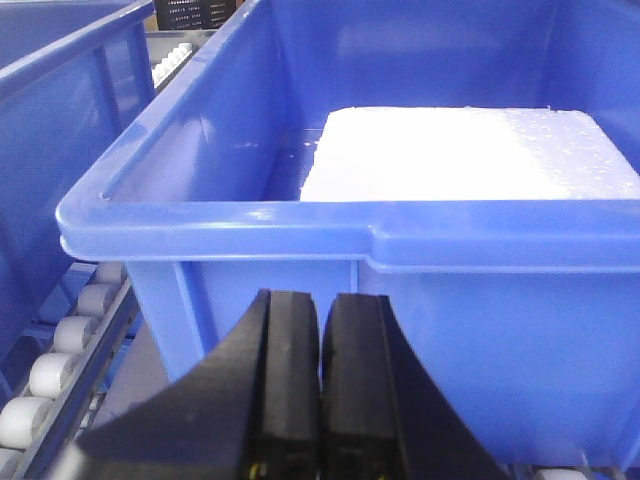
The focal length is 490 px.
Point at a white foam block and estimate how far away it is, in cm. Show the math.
Location: (470, 149)
Endpoints: (314, 154), (622, 154)
Span in pixels = 622 - 314 = 308 px
Real span ~ 24.1 cm
Depth = focal length * real span / span in pixels = 490 * 24.1 / 308 = 38.3 cm
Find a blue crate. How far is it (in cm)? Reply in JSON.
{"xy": [350, 229], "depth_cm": 16.0}
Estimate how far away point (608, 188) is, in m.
0.35
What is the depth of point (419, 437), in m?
0.07
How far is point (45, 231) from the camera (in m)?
0.38
